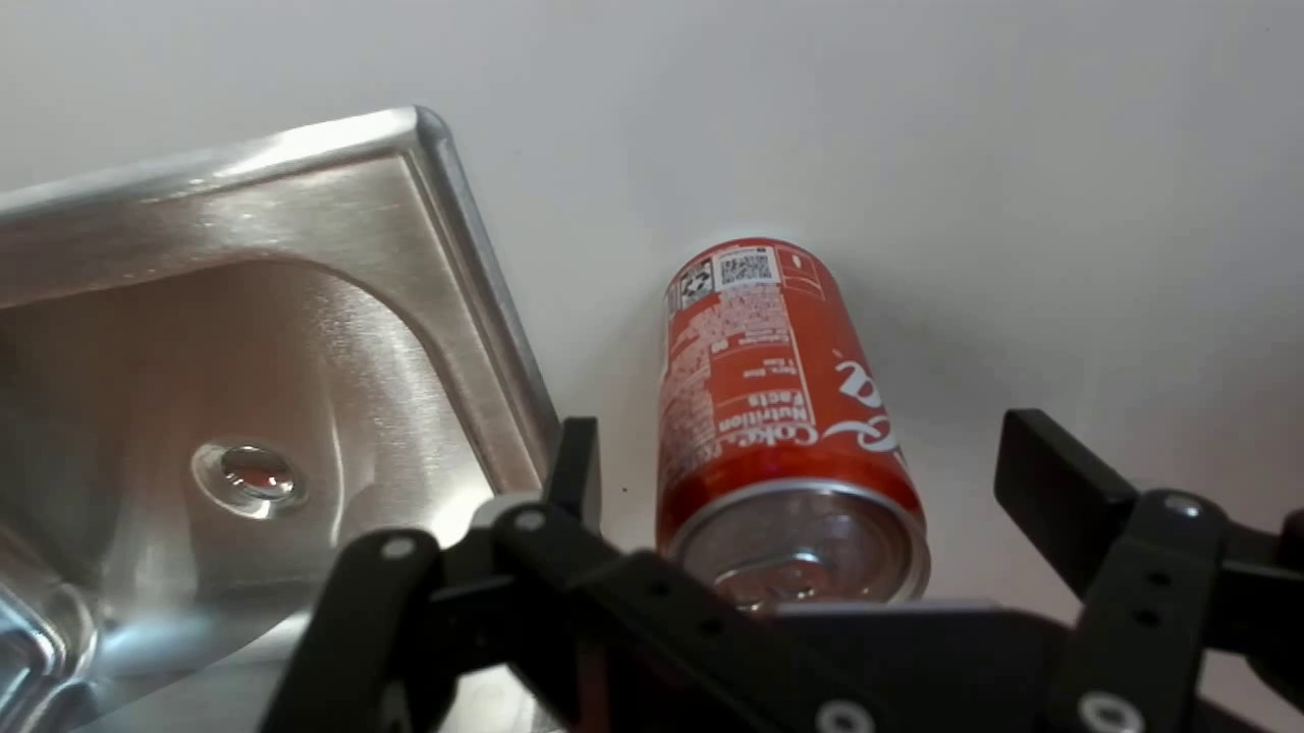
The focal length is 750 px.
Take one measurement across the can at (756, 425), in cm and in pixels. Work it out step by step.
Physical size ≈ 5.0 cm
Edge pixels: (657, 434), (888, 414)
Size in the image = √((888 - 657)² + (434 - 414)²) = 232 px
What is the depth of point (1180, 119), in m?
0.195
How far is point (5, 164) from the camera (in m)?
0.223
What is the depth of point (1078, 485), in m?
0.131
